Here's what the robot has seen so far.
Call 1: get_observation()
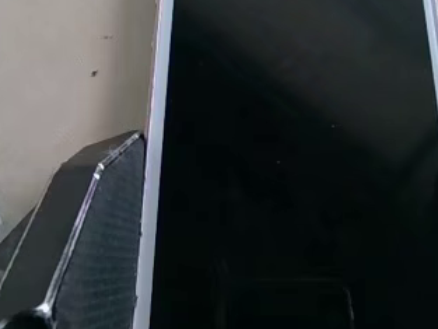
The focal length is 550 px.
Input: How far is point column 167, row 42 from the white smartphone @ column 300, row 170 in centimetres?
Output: 3.6
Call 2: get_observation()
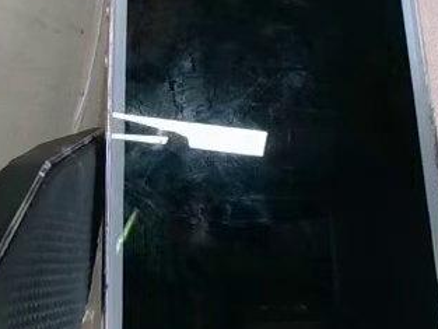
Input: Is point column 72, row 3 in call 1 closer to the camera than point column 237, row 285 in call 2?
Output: no
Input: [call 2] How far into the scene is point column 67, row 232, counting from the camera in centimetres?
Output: 8.4
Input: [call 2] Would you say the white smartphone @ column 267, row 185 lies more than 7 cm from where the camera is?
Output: yes
